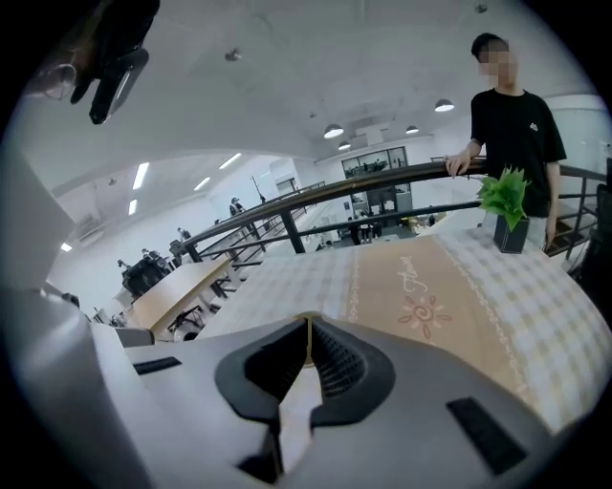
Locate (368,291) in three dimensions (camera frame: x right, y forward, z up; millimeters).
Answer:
(161, 361, -129)

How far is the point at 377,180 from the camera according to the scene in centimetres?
61.5

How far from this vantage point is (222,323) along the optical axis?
0.411 meters

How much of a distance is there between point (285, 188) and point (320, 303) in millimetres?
5205

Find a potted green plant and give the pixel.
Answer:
[504,199]

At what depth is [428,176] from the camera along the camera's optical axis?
51.9cm

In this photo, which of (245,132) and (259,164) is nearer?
(245,132)

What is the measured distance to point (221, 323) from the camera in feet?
1.352

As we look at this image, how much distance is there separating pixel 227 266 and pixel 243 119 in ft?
9.253

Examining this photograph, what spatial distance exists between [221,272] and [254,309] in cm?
79.0

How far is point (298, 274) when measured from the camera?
1.785 feet

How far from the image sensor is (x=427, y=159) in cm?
412.7

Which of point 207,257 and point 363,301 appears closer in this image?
point 363,301

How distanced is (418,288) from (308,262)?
1.353 ft

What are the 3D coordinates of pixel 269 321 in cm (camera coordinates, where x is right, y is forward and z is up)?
(-11.4, 37.4, -22.2)

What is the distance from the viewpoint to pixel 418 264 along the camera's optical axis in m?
0.376

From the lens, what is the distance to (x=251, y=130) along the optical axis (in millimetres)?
2420
